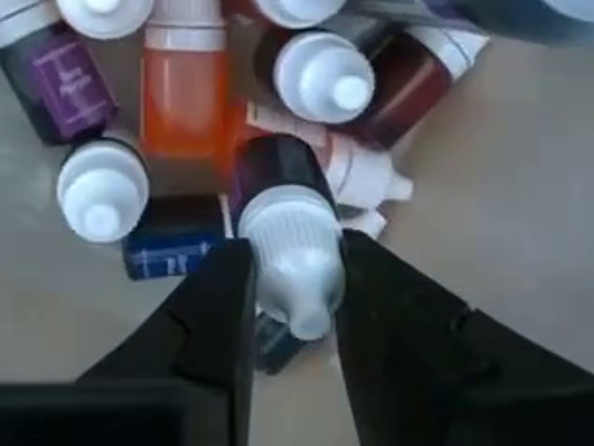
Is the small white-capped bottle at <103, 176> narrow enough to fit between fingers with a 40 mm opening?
yes
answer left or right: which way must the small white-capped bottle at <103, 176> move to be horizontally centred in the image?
right
